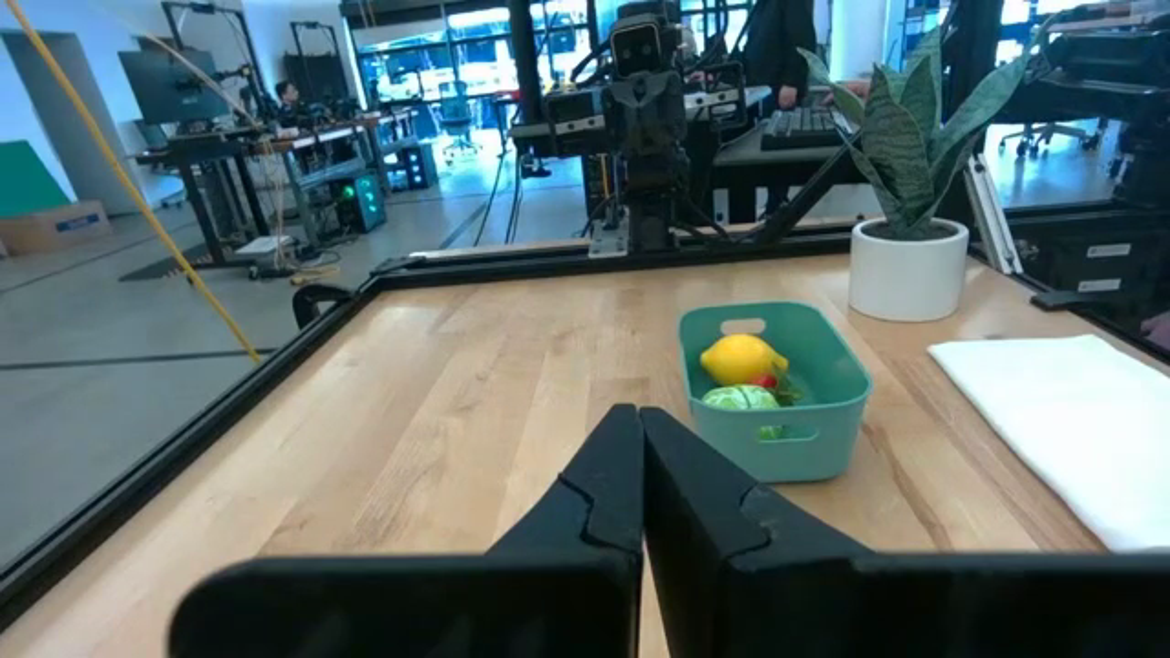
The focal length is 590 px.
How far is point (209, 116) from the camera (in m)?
3.741
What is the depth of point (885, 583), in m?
0.035
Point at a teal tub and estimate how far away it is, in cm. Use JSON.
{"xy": [801, 454], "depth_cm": 33.0}
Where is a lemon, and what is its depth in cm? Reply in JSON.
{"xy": [741, 357], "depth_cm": 41.3}
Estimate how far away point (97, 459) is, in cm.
206.3
